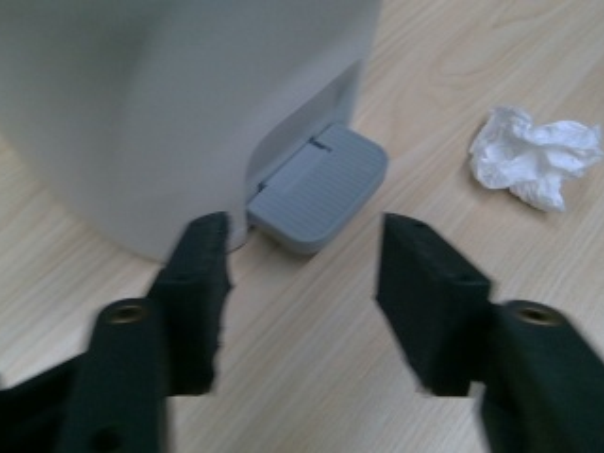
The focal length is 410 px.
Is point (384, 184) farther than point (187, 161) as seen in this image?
Yes

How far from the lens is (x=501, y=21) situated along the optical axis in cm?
31.6

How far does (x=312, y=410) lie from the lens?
16.7 centimetres

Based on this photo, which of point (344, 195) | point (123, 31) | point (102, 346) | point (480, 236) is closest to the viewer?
point (102, 346)

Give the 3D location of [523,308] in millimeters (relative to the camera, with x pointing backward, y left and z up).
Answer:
(-76, -39, -15)

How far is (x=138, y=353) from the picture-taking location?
6.1cm

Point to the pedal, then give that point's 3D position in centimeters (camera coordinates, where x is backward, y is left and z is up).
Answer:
(321,185), at (-19.5, -0.9, 1.9)

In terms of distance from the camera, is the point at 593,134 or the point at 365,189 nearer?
the point at 365,189

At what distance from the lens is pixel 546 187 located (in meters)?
0.216

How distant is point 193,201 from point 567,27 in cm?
31.5

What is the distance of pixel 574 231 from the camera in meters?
0.219

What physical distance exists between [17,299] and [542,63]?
1.145 feet

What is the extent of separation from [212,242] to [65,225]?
155 mm

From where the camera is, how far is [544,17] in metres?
0.319

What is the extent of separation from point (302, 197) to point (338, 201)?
0.65 inches

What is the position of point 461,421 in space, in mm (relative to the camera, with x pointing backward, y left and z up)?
(-168, -63, -78)

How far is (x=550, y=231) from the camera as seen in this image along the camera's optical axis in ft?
0.715

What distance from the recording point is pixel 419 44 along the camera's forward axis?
11.68 inches
